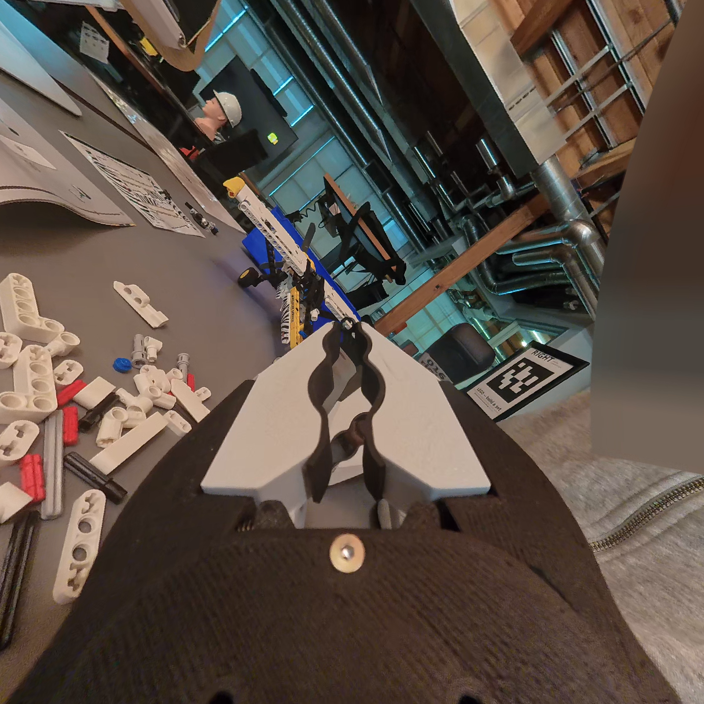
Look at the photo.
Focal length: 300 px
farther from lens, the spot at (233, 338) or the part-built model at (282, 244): the part-built model at (282, 244)
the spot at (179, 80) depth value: 271.8 centimetres
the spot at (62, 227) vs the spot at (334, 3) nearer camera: the spot at (62, 227)
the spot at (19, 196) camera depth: 13.2 centimetres
